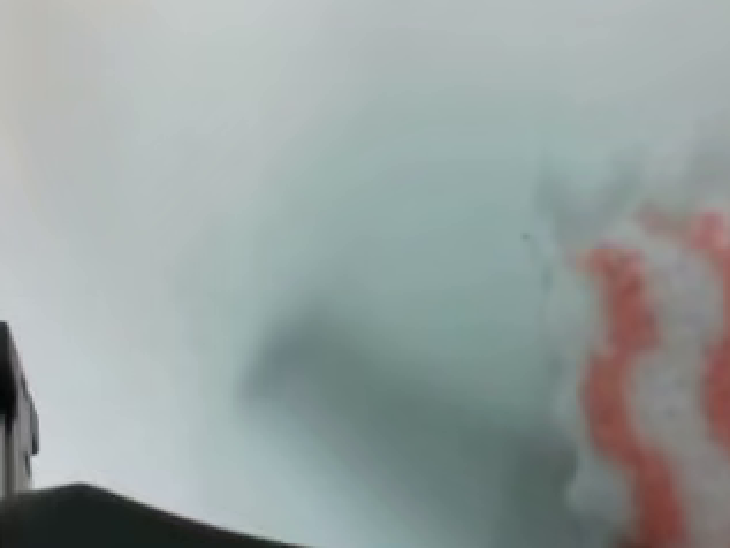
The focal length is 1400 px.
[INFO] the spot at pixel (622, 183) range from camera: 17.1 centimetres
[INFO] measured depth of the spot at pixel (107, 58): 22.5 centimetres
[INFO] the spot at pixel (42, 309) z distance from camera: 23.6 centimetres
[INFO] d(the spot at pixel (107, 58), the spot at pixel (572, 171)): 8.6 centimetres
[INFO] farther target (the spot at pixel (696, 436), the spot at pixel (549, 224)): The spot at pixel (549, 224)
[INFO] measured depth of the spot at pixel (572, 171): 17.5 centimetres
[INFO] the spot at pixel (259, 318) camera distance: 20.7 centimetres
